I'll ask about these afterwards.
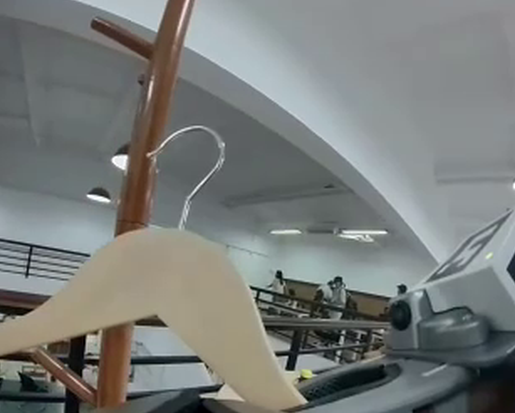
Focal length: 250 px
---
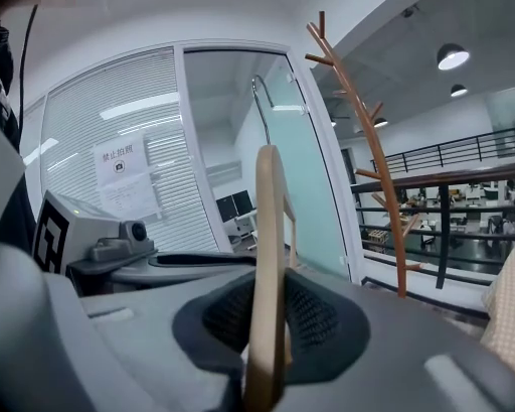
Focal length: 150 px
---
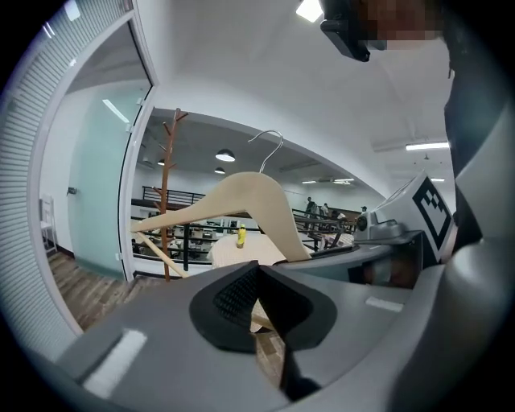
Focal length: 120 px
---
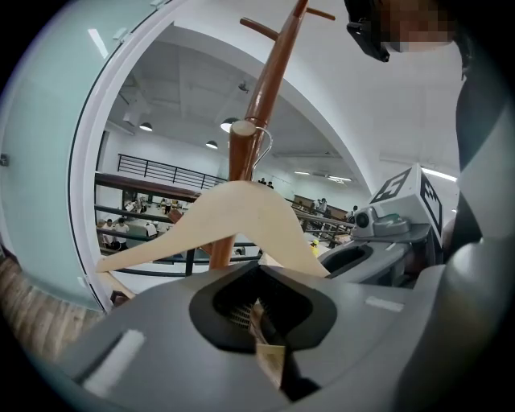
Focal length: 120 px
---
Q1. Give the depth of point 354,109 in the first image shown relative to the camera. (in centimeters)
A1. roughly 230.3 centimetres

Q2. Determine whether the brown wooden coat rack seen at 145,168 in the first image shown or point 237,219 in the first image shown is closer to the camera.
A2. the brown wooden coat rack seen at 145,168 in the first image shown

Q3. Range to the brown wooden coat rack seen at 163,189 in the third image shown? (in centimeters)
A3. roughly 68.1 centimetres

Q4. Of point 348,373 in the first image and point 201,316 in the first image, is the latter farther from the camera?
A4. no

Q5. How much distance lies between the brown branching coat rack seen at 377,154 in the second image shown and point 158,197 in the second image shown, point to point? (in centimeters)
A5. roughly 101.3 centimetres

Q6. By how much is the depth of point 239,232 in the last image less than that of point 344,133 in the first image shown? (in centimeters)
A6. 201.4 centimetres

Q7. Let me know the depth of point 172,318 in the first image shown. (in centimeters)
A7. roughly 10.3 centimetres

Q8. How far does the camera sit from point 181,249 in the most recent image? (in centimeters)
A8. roughly 8.1 centimetres

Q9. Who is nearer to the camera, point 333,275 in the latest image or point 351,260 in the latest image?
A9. point 333,275 in the latest image

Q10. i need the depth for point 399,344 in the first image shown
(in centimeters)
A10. roughly 13.6 centimetres

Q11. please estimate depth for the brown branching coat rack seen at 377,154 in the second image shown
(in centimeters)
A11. roughly 35.0 centimetres

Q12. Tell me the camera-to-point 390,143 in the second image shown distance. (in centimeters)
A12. roughly 480.0 centimetres

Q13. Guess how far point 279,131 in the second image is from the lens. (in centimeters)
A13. roughly 164.6 centimetres

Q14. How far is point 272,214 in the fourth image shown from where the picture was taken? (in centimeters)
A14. roughly 9.0 centimetres

